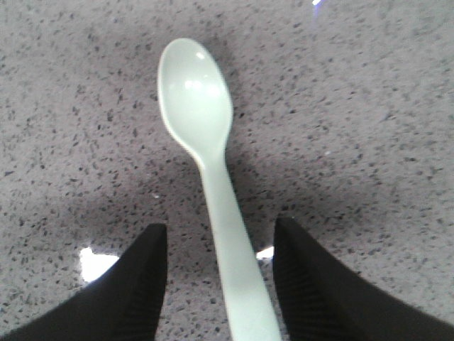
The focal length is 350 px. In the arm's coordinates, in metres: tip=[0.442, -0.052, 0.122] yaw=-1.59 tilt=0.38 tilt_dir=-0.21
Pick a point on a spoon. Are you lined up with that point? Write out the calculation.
Spoon: at (193, 91)
Where the gripper would land: (212, 219)
Error right in the image ≈ -0.009 m
Error up in the image ≈ 0.059 m
Image right, in the arm's axes = (cos(yaw), sin(yaw)) = (cos(-1.59), sin(-1.59)) = (-0.019, -1.000)
Image up, in the arm's axes = (-sin(yaw), cos(yaw)) = (1.000, -0.019)
Move = error right * image right + error up * image up = -0.009 * (-0.019, -1.000) + 0.059 * (1.000, -0.019) = (0.059, 0.008) m
Goal = tip + move = (0.442, -0.052) + (0.059, 0.008) = (0.501, -0.044) m
Length of the move = sqrt(0.059^2 + 0.008^2) = 0.060 m
Lined up (within 0.02 m)? 0.060 >= 0.02, so no
